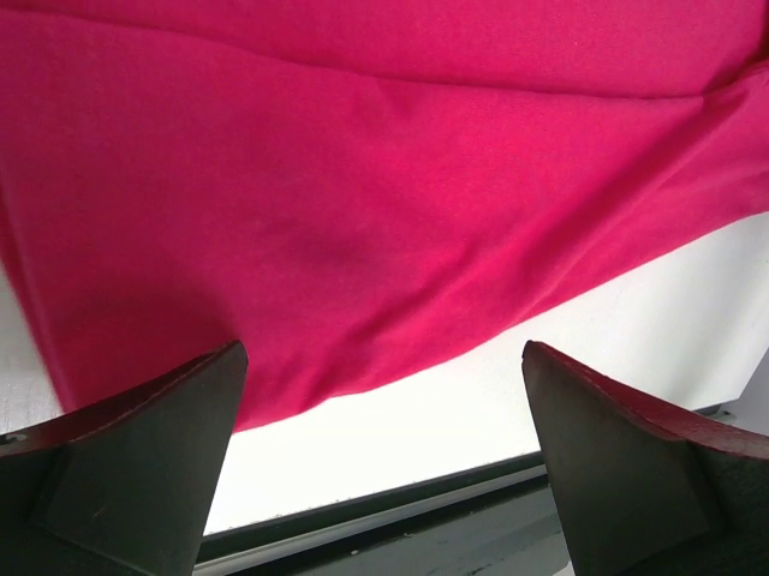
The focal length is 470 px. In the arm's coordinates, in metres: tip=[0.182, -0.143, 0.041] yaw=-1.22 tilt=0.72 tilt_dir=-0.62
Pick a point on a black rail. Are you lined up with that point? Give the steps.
Black rail: at (397, 504)
Going straight down, the gripper lands at: (337, 314)
Offset right in the picture ≈ 0.032 m
Offset up in the picture ≈ -0.134 m
Picture right, in the arm's axes = (cos(yaw), sin(yaw)) = (cos(-1.22), sin(-1.22)) = (0.344, -0.939)
Picture up, in the arm's axes = (-sin(yaw), cos(yaw)) = (0.939, 0.344)
Move = offset right * picture right + offset up * picture up = 0.032 * (0.344, -0.939) + (-0.134) * (0.939, 0.344) = (-0.115, -0.076) m
Goal = tip + move = (0.182, -0.143) + (-0.115, -0.076) = (0.067, -0.219) m
Distance to move = sqrt((-0.115)^2 + (-0.076)^2) = 0.138 m
Lined up (within 0.02 m)? 0.138 >= 0.02, so no
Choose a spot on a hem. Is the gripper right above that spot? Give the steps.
Hem: at (361, 387)
Going straight down, the gripper lands at: (337, 314)
Offset right in the picture ≈ 0.009 m
Offset up in the picture ≈ -0.037 m
Picture right, in the arm's axes = (cos(yaw), sin(yaw)) = (cos(-1.22), sin(-1.22)) = (0.344, -0.939)
Picture up, in the arm's axes = (-sin(yaw), cos(yaw)) = (0.939, 0.344)
Move = offset right * picture right + offset up * picture up = 0.009 * (0.344, -0.939) + (-0.037) * (0.939, 0.344) = (-0.032, -0.021) m
Goal = tip + move = (0.182, -0.143) + (-0.032, -0.021) = (0.150, -0.164) m
Distance to move = sqrt((-0.032)^2 + (-0.021)^2) = 0.038 m
Lined up (within 0.02 m)? 0.038 >= 0.02, so no
